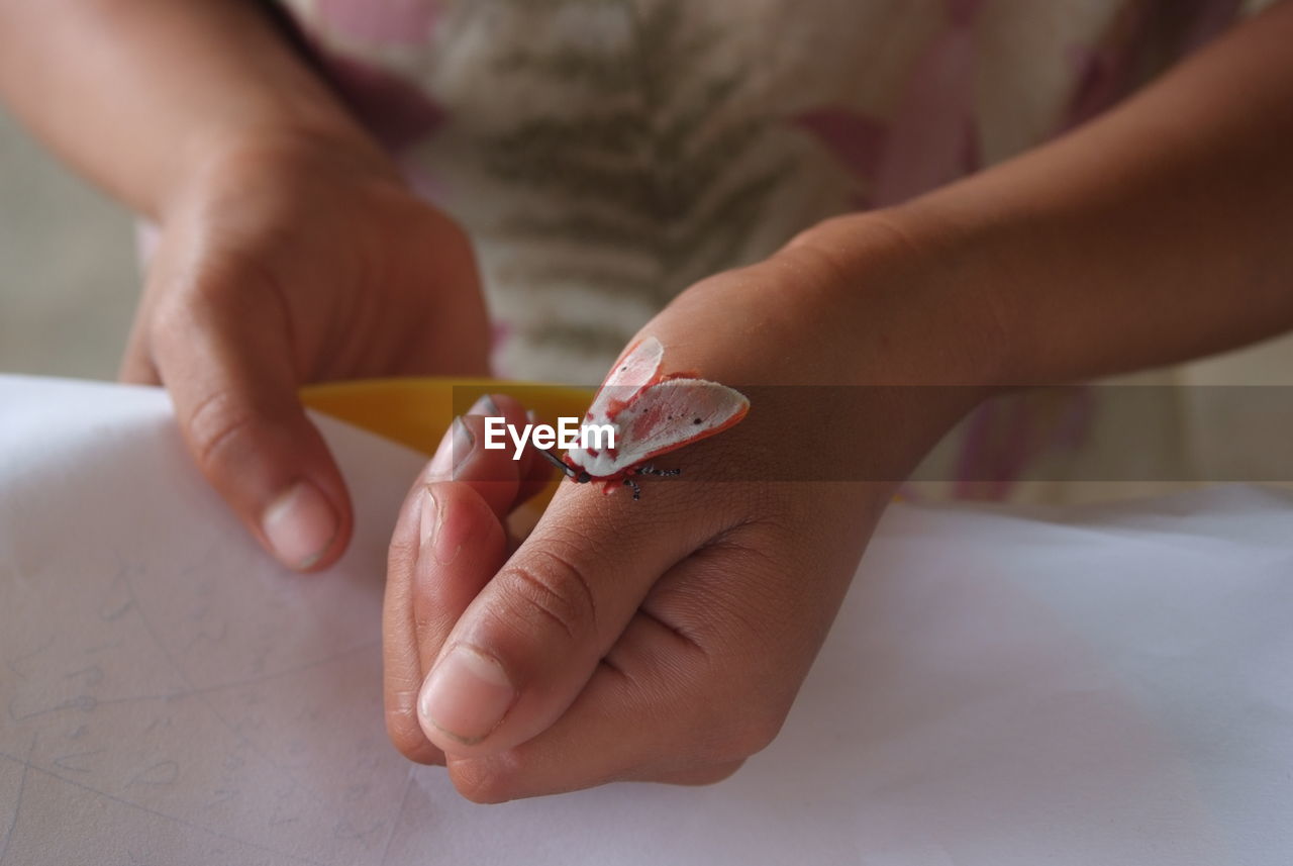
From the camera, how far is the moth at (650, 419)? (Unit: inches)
Around 9.6 in.
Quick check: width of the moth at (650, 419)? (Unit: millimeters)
Around 23 mm.
